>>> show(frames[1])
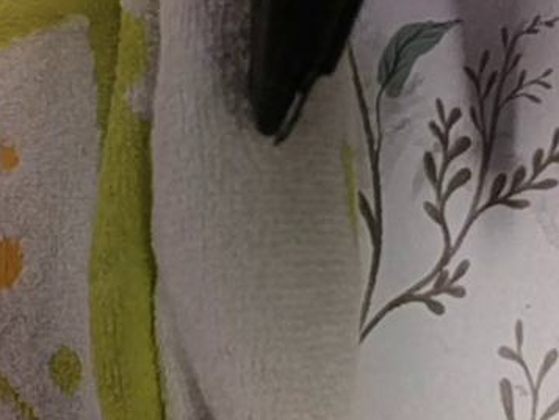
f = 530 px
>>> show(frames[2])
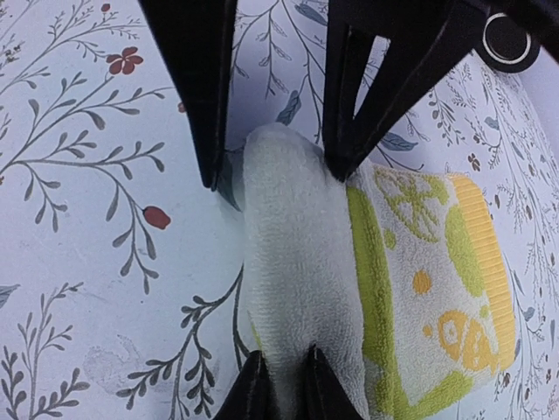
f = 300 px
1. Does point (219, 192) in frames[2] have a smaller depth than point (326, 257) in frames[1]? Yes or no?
no
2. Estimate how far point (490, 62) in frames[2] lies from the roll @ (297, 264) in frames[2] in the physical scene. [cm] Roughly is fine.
40
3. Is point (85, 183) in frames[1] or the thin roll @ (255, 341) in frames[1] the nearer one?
thin roll @ (255, 341) in frames[1]
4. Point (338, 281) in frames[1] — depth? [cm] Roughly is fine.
8
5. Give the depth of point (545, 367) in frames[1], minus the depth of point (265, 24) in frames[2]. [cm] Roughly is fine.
-6
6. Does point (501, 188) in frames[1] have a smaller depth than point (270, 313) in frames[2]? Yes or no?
no
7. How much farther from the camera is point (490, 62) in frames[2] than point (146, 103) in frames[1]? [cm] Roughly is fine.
20
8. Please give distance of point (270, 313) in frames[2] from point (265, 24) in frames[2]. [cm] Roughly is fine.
16
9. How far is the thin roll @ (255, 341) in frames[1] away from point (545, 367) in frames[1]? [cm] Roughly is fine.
7
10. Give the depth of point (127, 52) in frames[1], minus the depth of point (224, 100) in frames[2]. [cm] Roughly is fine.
3
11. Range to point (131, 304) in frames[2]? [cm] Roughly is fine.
9
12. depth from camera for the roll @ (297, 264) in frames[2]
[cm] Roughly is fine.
9
